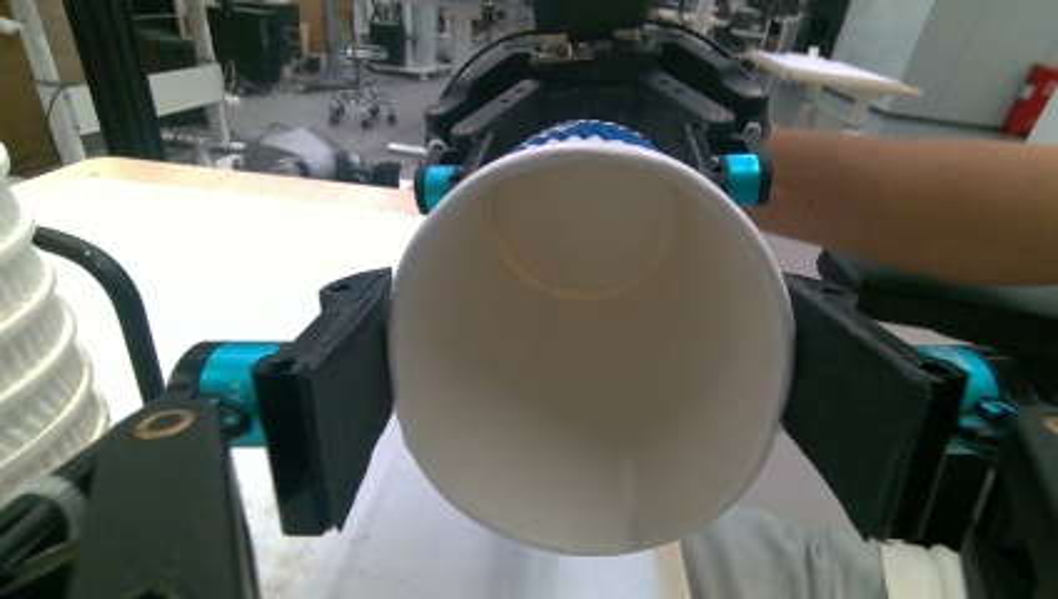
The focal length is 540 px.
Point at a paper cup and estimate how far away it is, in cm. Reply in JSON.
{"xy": [592, 318], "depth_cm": 14.7}
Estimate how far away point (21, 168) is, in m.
2.039
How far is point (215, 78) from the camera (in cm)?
238.7
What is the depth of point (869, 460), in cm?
7.5
